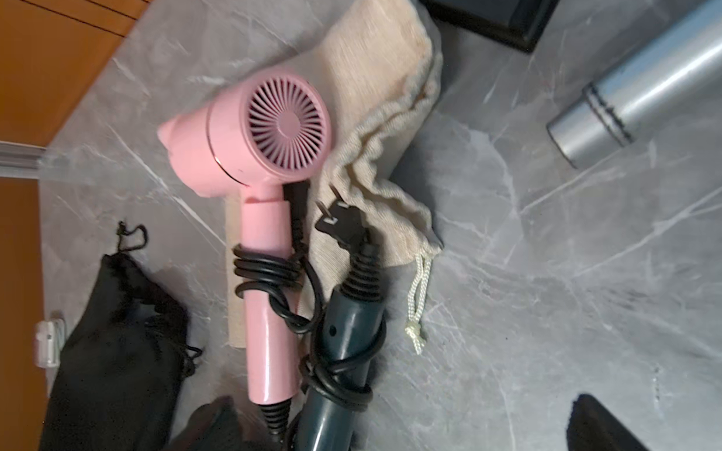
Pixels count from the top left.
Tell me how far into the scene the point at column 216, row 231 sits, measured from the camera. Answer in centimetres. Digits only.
38.2

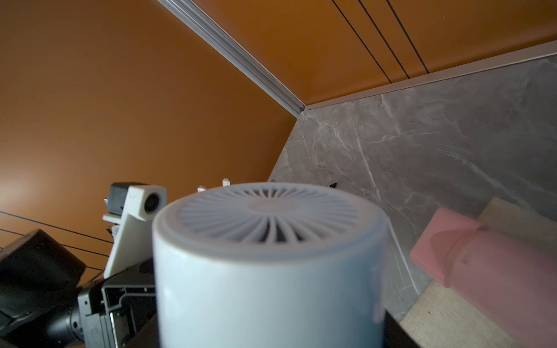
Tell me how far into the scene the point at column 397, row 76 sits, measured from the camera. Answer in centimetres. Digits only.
42.0

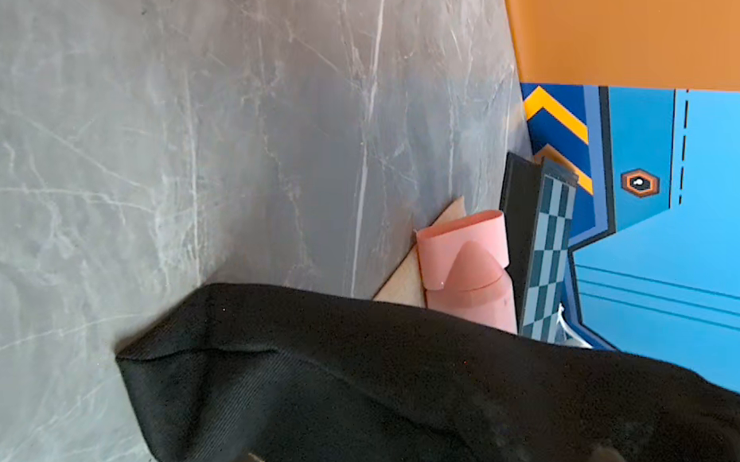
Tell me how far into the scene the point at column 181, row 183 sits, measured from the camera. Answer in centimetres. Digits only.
22.7

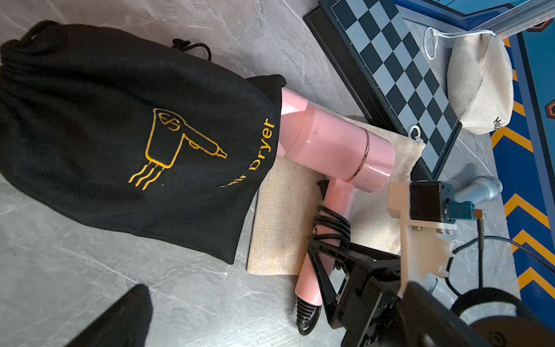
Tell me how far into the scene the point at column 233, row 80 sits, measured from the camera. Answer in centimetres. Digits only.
21.5

